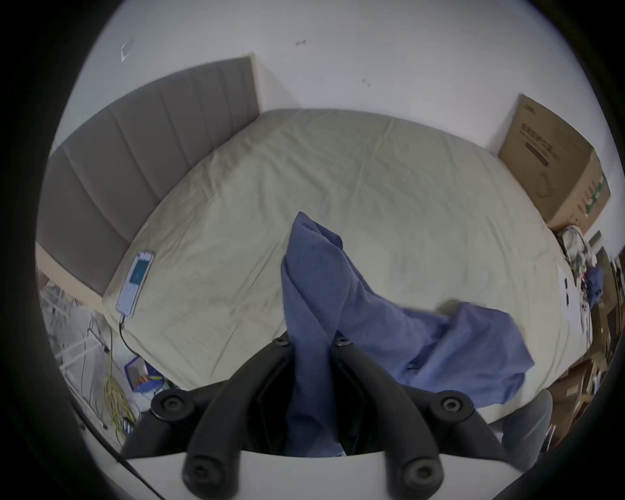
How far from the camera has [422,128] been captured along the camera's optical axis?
701 mm

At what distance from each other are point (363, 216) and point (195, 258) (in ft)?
1.14

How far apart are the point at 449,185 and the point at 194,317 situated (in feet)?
2.24

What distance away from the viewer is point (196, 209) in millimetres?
408

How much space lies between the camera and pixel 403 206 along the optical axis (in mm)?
369

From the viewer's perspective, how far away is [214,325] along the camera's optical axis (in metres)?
0.25

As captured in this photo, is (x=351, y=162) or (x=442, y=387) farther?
(x=351, y=162)

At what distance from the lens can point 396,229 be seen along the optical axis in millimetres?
334

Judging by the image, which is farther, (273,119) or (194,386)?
(273,119)

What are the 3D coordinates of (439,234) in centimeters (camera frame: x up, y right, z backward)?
(3.2, 26.0, -32.2)

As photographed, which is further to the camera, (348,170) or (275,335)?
(348,170)

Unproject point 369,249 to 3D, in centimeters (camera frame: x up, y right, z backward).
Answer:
(0.2, 10.0, -31.2)

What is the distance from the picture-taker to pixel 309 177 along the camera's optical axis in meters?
0.44

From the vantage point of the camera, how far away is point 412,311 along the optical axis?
24.4cm

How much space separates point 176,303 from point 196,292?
49 millimetres

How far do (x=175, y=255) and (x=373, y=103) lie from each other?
3.543 feet

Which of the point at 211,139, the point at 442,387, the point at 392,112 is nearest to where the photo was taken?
the point at 442,387

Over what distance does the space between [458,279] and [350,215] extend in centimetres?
24.4

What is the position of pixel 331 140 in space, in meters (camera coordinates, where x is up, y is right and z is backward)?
(0.383, 0.065, -0.569)

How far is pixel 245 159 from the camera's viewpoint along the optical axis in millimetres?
530

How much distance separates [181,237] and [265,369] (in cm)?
41.3

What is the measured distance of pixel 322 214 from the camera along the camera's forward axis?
14.26 inches

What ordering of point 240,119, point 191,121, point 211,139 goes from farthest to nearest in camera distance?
point 240,119 → point 211,139 → point 191,121
